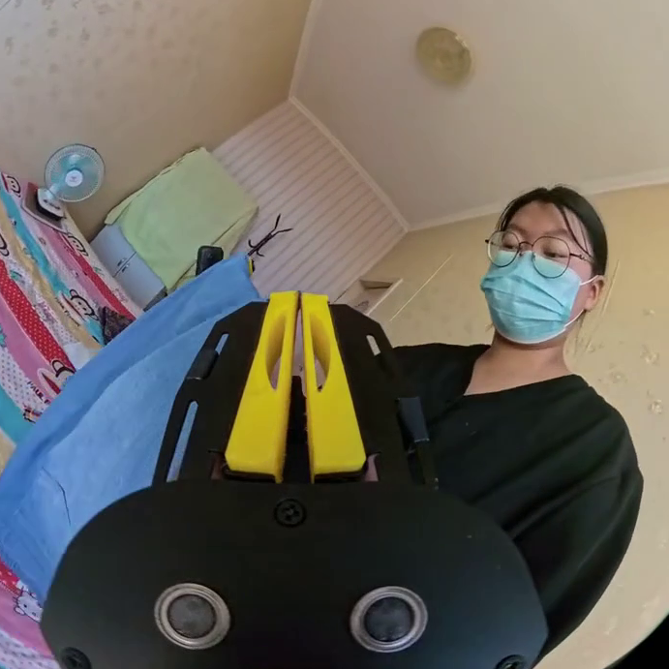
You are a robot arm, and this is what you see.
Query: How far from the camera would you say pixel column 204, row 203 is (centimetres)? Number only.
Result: 186.6
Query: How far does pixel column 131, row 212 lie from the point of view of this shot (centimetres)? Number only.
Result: 161.5
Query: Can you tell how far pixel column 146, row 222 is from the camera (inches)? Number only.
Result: 66.5
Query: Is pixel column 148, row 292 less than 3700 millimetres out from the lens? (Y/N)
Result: Y
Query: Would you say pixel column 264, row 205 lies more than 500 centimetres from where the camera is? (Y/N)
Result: N
